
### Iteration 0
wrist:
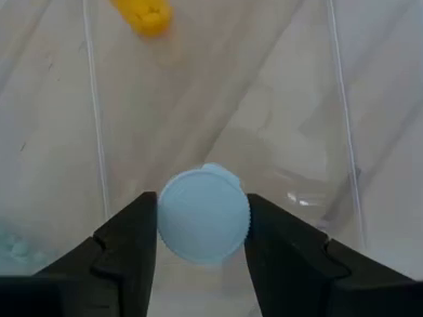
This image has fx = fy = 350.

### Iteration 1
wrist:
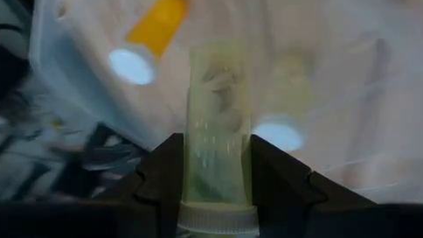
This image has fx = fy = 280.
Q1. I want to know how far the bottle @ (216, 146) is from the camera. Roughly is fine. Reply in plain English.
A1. Roughly 4 inches.

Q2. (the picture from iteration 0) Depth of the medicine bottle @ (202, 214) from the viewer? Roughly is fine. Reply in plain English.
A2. About 4 inches.

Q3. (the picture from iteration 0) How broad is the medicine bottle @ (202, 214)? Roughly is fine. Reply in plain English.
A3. Looks like 1 inch.

